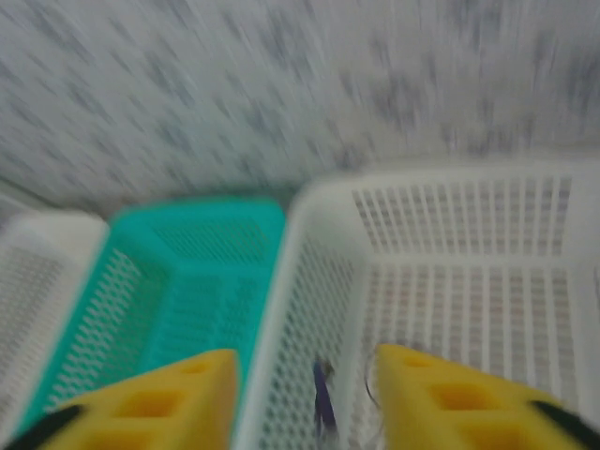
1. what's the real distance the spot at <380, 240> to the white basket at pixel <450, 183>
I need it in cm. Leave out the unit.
10.0
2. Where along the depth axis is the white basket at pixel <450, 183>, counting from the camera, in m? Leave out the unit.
0.288
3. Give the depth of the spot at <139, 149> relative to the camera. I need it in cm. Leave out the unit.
41.9
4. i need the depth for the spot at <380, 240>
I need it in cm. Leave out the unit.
36.7
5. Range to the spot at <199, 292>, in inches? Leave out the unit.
18.9
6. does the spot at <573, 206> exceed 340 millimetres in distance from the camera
no
